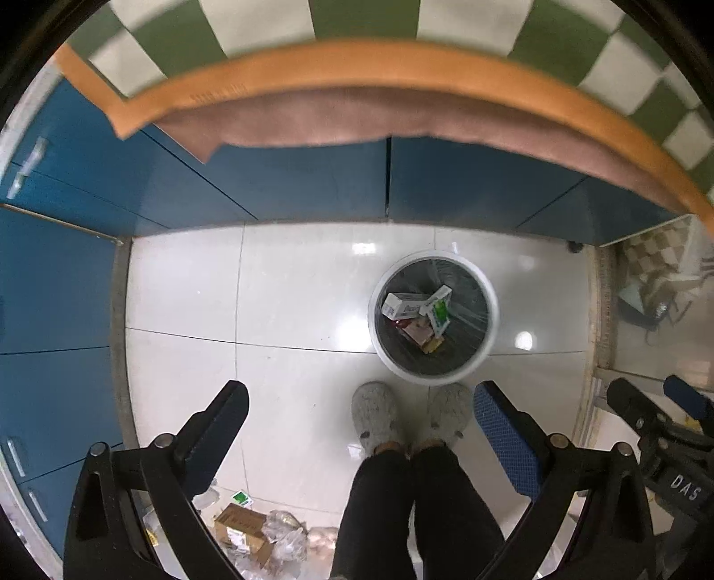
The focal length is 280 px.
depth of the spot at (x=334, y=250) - 59.8 cm
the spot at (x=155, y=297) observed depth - 64.5 cm
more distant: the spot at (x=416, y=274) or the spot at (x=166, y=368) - the spot at (x=166, y=368)
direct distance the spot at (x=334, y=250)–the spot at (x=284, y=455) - 52.4 cm
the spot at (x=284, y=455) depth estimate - 60.0 cm
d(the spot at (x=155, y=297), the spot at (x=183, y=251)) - 17.2 cm
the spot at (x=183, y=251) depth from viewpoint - 63.7 cm
